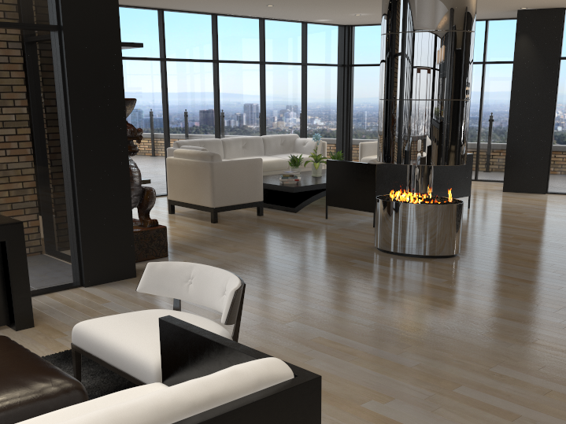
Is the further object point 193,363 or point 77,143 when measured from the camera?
point 77,143

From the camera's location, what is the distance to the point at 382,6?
6729 mm

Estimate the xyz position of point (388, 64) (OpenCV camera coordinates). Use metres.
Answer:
(0.99, -1.36, 6.69)

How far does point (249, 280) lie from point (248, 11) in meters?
6.18

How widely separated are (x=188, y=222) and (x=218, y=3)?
327 centimetres

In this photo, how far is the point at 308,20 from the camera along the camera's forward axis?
12297 mm

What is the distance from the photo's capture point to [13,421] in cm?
256

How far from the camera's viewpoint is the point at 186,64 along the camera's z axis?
11.0 metres

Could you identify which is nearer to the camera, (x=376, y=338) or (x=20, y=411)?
(x=20, y=411)

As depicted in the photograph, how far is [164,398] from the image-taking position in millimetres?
1761

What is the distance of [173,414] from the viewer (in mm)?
1734

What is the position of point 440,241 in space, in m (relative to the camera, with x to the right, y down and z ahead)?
(1.51, 0.29, 6.66)

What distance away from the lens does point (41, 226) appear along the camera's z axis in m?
5.54

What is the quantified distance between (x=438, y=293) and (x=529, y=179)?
6.22 metres

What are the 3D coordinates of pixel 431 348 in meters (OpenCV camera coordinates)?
(0.94, 0.86, 4.30)

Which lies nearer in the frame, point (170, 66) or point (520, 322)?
point (520, 322)

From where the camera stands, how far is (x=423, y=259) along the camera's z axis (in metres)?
6.66

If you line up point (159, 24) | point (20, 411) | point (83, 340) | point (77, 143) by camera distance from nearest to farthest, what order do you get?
point (20, 411) → point (83, 340) → point (77, 143) → point (159, 24)

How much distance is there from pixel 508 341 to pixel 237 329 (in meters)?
1.99

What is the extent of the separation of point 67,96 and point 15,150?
58 cm

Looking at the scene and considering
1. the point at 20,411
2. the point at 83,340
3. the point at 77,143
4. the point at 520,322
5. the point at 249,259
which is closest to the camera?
the point at 20,411

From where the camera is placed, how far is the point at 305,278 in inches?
236

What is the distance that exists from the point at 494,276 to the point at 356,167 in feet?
9.12
